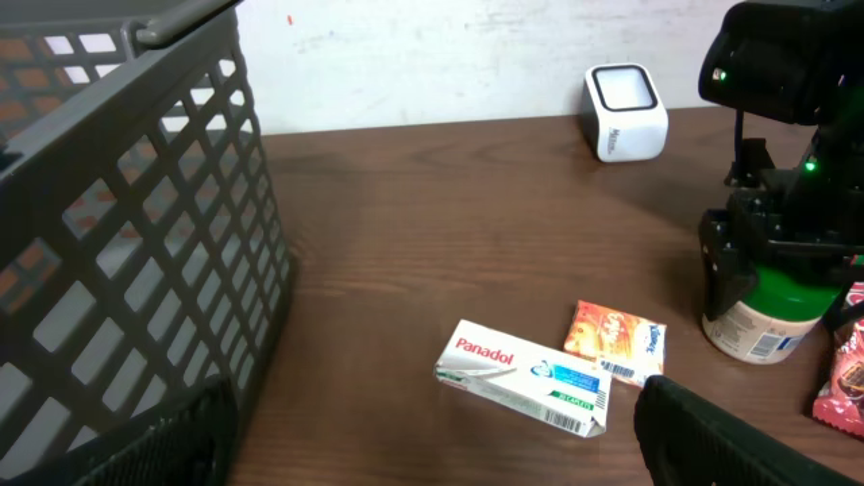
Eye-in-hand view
| the white cardboard Panadol box at pixel (537, 380) forward offset from the gripper tips along the gripper's axis (mm) | 181 |
| remaining fingertip advance to the rounded labelled container at pixel (758, 332) (mm) | 191 |
| sideways offset of the rounded labelled container at pixel (758, 332) from fingertips (mm) | right by 240 |
| left/right shift for the white cardboard Panadol box at pixel (537, 380) (mm) | right by 78 |
